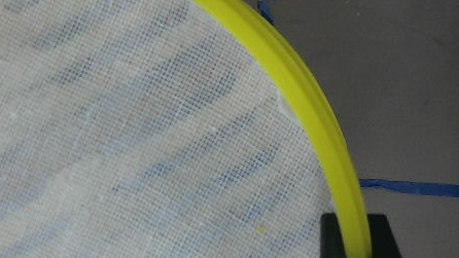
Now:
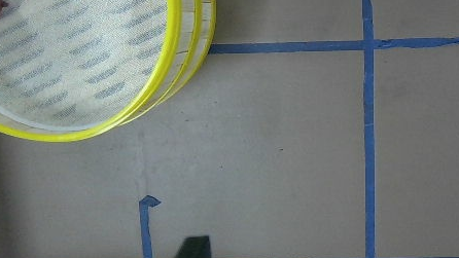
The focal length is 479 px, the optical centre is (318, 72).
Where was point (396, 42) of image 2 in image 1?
hidden
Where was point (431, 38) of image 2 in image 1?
hidden
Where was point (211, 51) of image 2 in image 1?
hidden
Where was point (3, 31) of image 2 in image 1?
out of view
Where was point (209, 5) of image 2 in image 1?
hidden
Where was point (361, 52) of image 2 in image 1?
hidden
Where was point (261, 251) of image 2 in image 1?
out of view
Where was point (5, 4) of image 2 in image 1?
out of view
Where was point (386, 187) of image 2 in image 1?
out of view
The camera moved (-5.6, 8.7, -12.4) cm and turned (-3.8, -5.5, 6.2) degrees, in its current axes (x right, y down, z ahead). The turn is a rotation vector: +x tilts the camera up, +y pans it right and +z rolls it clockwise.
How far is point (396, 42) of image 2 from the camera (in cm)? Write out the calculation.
In image 1: hidden, so can't triangulate
Depth ≈ 48.9 cm
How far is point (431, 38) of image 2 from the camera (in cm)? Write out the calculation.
In image 1: hidden, so can't triangulate
Depth ≈ 48.7 cm
